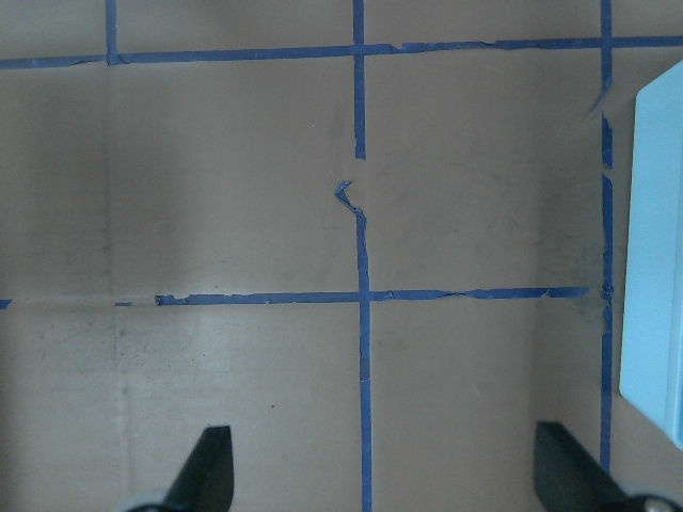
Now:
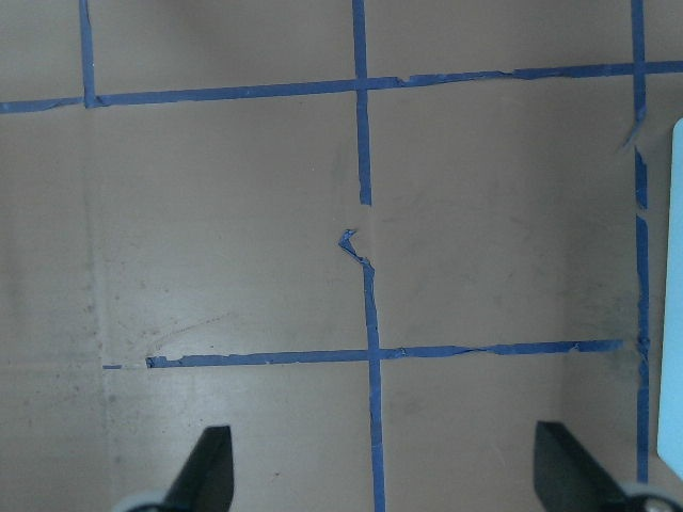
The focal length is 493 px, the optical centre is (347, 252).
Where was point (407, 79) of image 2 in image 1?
[399, 46]
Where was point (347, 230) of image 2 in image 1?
[342, 182]
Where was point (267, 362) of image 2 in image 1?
[266, 301]
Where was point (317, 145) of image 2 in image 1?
[317, 104]
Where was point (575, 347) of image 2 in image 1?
[547, 293]
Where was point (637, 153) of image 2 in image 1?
[604, 118]
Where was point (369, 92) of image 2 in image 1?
[366, 57]
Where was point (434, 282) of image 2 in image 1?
[420, 231]
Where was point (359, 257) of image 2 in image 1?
[352, 207]
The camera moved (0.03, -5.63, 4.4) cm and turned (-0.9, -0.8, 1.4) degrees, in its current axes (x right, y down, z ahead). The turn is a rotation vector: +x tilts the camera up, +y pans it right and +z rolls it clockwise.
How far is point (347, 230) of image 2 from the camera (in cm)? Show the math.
Match in image 1: (342, 182)
Lens distortion: small
Without the rotation = (342, 182) rotated by (0.9, 0.8, -1.4) degrees = (347, 174)
Shift in y = 174 − 230 = -56 px
Pixels from centre = 174 − 252 = -78 px
Depth = (focal length × move down − pixels from centre × move ahead) ÷ shift = (493 × (-5.63) − (-78) × 4.4) ÷ (-56) = (-2775.59 − (-343.2)) ÷ (-56) = -2432.39 ÷ (-56) = 43.4 cm
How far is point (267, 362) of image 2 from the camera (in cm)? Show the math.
Match in image 1: (266, 301)
Lens distortion: small
Without the rotation = (266, 301) rotated by (0.9, 0.8, -1.4) degrees = (274, 295)
Shift in y = 295 − 362 = -67 px
Pixels from centre = 295 − 252 = 43 px
Depth = (focal length × move down − pixels from centre × move ahead) ÷ shift = (493 × (-5.63) − 43 × 4.4) ÷ (-67) = (-2775.59 − 189.2) ÷ (-67) = -2964.79 ÷ (-67) = 44.3 cm
